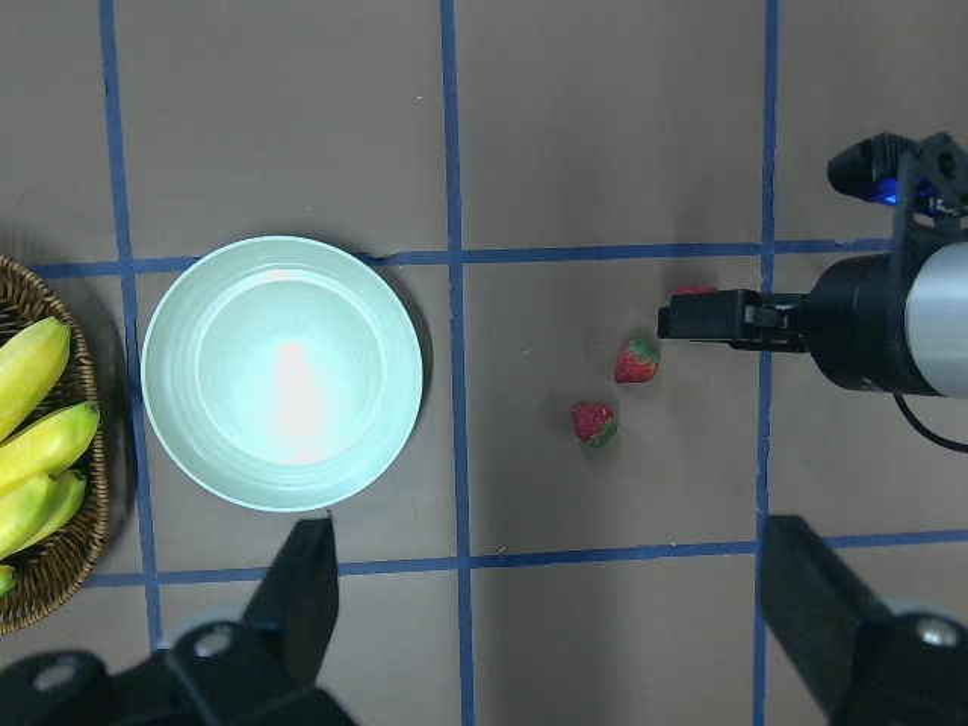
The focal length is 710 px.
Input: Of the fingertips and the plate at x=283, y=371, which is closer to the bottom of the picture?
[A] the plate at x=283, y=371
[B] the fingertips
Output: B
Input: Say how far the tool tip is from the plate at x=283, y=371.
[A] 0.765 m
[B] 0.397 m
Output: B
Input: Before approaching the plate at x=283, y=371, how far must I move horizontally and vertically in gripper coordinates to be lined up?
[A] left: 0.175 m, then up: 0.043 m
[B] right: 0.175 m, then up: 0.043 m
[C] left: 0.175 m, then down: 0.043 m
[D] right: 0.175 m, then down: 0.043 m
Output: C
